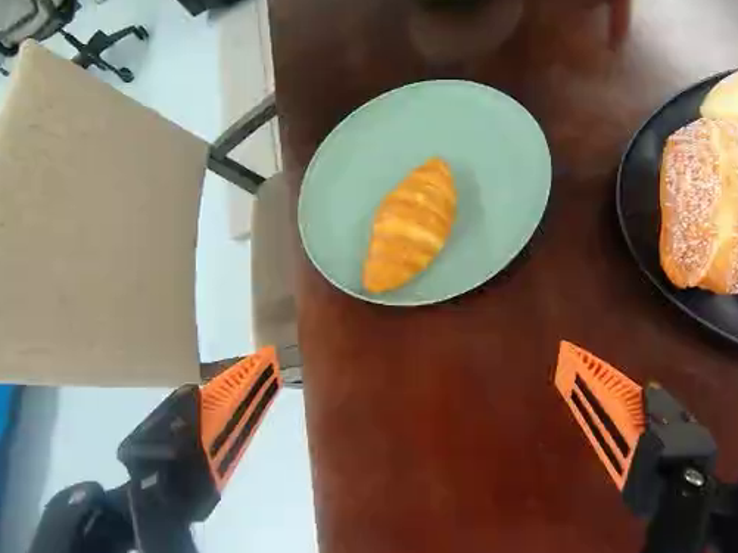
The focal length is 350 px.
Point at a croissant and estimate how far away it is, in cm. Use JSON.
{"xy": [411, 226], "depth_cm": 30.5}
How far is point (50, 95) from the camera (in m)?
0.427
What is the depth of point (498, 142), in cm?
34.9
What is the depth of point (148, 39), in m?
2.224
